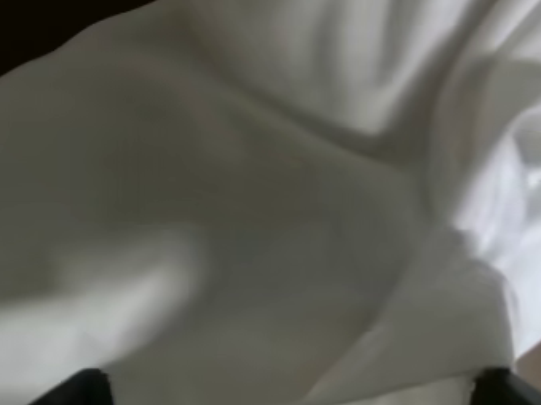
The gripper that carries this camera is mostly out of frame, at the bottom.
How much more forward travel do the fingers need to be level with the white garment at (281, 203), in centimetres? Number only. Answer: 5.5
